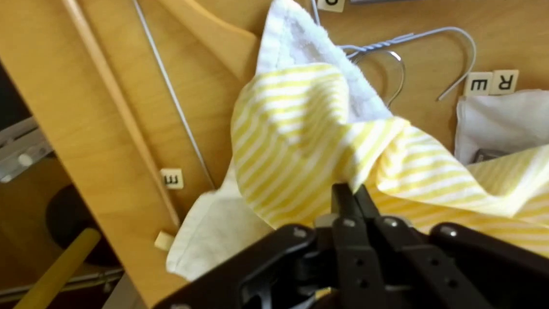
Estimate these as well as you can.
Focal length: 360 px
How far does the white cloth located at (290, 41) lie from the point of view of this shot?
25.4 cm
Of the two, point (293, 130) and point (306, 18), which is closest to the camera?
Point (293, 130)
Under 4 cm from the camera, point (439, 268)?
No
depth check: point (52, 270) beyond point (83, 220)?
No
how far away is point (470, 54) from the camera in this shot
26.1 cm
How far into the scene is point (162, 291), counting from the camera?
38.8 cm
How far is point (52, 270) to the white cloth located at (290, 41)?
105.3 cm
